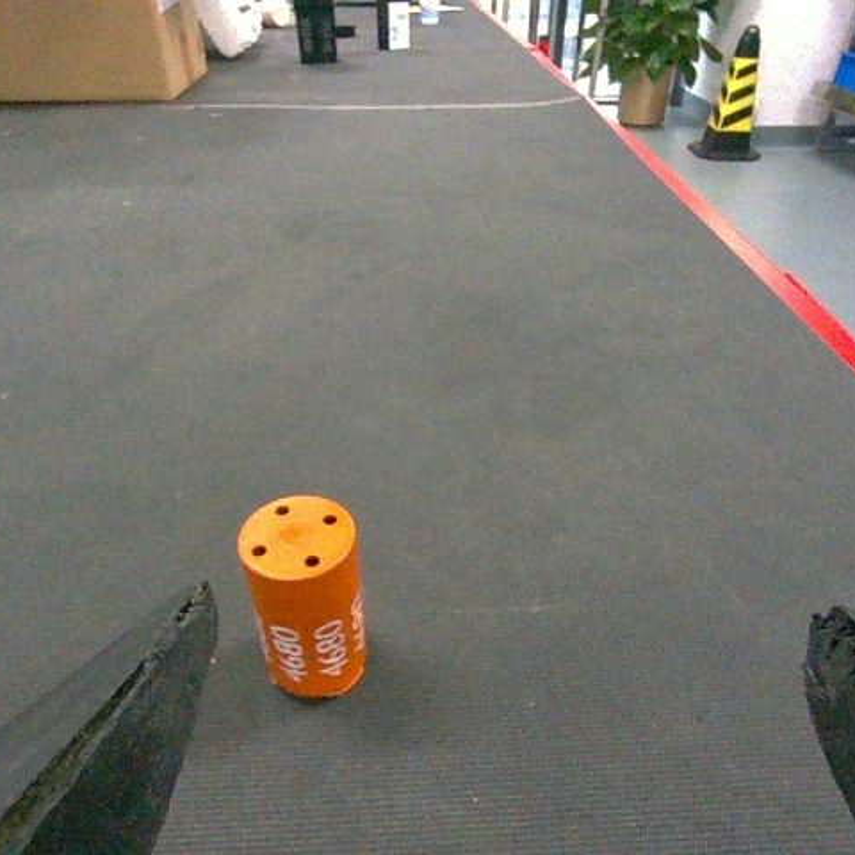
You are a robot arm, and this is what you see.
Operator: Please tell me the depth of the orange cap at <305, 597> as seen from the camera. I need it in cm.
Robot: Somewhere near 26.4 cm.
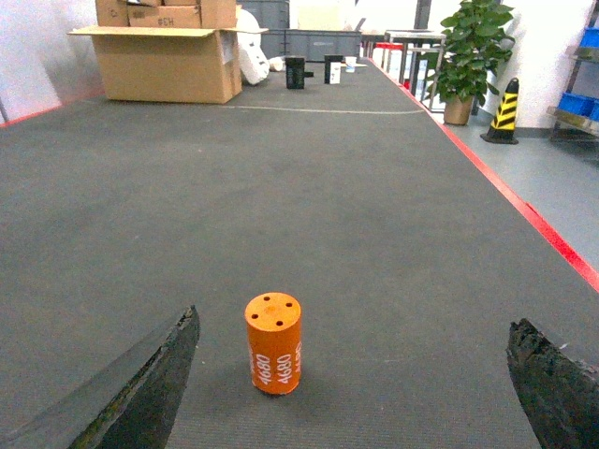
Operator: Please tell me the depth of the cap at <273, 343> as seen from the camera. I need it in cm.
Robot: Somewhere near 29.0 cm.
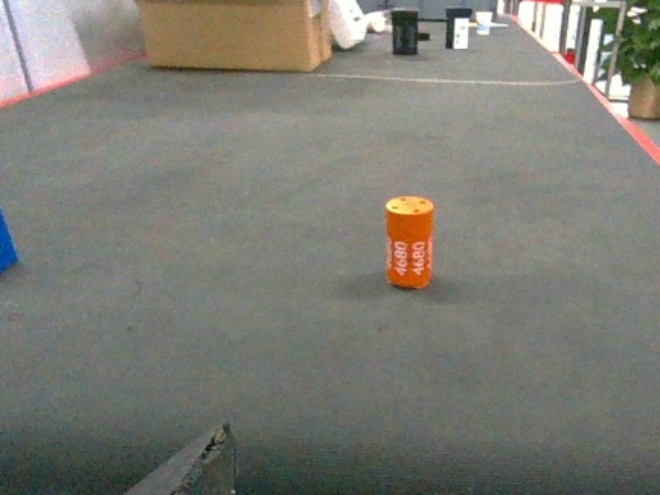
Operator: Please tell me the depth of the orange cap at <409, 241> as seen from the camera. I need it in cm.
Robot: Somewhere near 57.4 cm.
